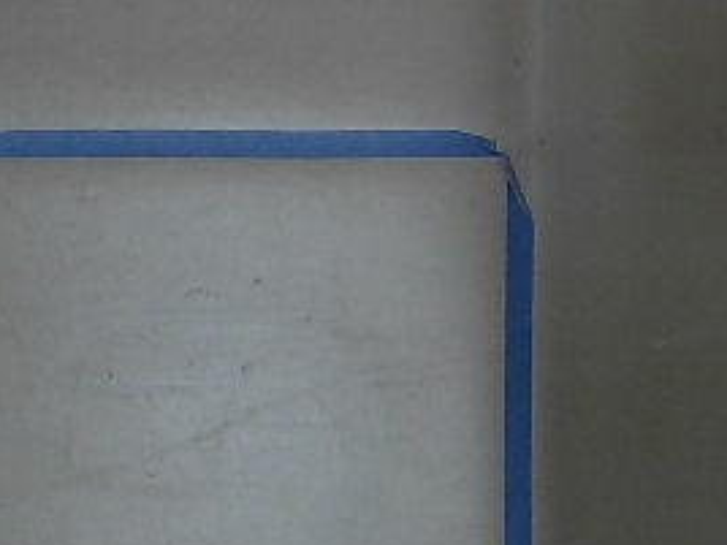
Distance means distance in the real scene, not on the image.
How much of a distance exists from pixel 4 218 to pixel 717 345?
26.7cm

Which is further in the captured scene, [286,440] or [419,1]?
[286,440]

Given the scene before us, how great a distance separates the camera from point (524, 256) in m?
0.461

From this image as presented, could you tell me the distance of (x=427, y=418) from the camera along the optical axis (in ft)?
1.562

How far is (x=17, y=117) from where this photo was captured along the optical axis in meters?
0.473

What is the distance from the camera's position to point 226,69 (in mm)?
462

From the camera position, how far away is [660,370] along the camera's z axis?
0.463 metres

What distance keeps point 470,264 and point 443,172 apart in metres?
0.036

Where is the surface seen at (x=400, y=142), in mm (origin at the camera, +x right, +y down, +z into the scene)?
(13, -48, 459)

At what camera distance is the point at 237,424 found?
0.485 metres

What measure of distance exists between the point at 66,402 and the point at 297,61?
154 millimetres

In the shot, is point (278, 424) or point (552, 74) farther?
point (278, 424)

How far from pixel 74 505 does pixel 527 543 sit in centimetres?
17.1

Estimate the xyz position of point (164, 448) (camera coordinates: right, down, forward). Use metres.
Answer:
(-0.073, 0.065, 0.489)

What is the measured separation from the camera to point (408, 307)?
0.470 metres

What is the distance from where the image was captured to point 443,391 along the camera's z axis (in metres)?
0.474

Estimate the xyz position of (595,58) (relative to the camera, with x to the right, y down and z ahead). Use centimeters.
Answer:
(8.3, -7.7, 44.5)

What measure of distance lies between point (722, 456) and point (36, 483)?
0.845 feet

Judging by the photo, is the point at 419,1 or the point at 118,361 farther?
the point at 118,361

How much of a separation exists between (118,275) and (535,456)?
0.169 meters

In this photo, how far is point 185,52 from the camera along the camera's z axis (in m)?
0.462
